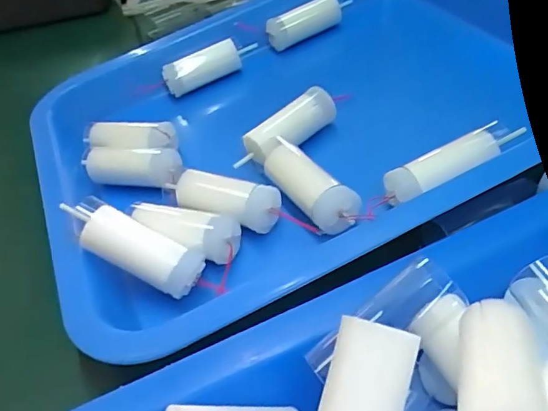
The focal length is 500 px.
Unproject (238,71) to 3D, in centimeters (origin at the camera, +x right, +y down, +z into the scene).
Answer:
(-2.4, -8.9, 33.1)

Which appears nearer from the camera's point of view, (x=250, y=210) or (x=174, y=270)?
(x=174, y=270)

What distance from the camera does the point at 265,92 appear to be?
348mm

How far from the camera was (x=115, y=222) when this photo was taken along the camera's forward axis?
0.670 ft

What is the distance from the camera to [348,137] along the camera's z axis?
275 millimetres

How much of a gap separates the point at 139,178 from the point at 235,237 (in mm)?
77

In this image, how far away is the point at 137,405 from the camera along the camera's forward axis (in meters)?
0.152

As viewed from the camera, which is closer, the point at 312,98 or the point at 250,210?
the point at 250,210

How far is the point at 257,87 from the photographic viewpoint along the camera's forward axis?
34.4cm

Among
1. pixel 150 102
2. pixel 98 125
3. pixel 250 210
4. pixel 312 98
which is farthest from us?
pixel 150 102

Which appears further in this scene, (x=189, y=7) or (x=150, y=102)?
(x=189, y=7)

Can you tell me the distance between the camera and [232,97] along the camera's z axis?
340mm

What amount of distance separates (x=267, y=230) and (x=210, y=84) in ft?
0.469

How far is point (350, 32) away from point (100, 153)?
192 mm

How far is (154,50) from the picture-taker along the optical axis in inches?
12.98

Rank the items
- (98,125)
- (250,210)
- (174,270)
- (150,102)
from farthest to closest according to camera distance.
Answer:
(150,102) > (98,125) > (250,210) > (174,270)

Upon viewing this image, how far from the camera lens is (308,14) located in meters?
0.335

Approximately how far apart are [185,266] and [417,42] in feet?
0.899

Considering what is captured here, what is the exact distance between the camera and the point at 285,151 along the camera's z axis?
0.238m

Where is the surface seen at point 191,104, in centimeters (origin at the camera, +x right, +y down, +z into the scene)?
(-5.5, -6.7, 33.2)

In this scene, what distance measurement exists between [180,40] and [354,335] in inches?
10.25

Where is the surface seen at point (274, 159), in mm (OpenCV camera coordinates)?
(0, -22, 236)

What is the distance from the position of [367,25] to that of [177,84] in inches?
5.68
